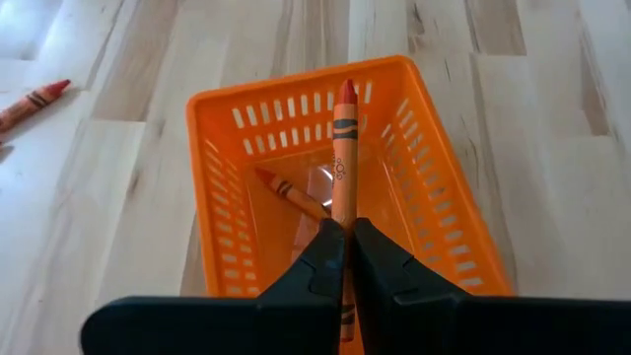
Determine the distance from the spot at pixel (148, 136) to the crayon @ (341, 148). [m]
0.160 m

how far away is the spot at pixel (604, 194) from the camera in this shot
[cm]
19.6 cm

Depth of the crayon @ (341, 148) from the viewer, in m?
0.098 m

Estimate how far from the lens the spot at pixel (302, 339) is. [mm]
35 mm

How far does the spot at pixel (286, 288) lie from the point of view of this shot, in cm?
6.1 cm

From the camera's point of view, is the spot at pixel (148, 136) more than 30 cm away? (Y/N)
N

